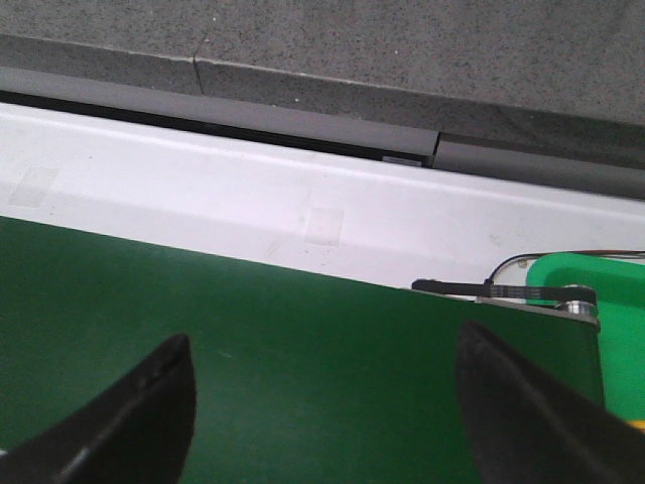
the green tray near x=617, y=279 offset from gripper (L/R):
22.2 centimeters right
the green tray near x=617, y=279 approach depth from the fingertips:
24.8 centimeters
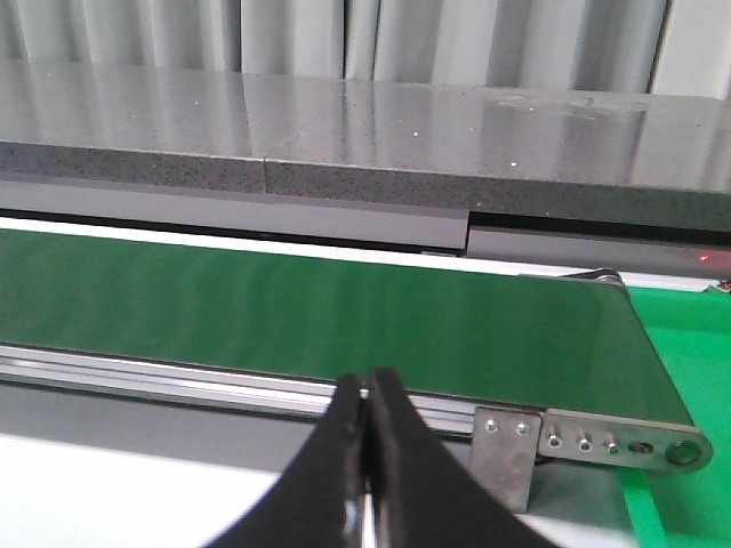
the metal bracket near x=506, y=434 offset from gripper (L/R):
7.1 centimeters right
the metal bracket near x=506, y=434 approach depth from the fingertips:
14.7 centimeters
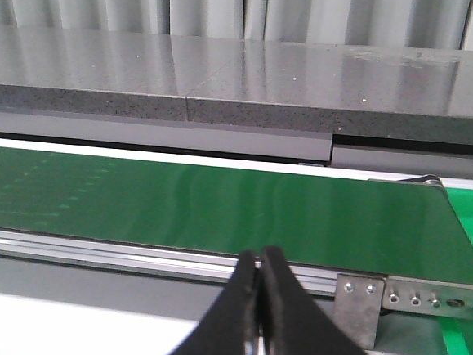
the metal bracket near x=358, y=291 offset from gripper (L/R):
7.0 centimeters right
the metal bracket near x=358, y=291 approach depth from the fingertips:
14.8 centimeters
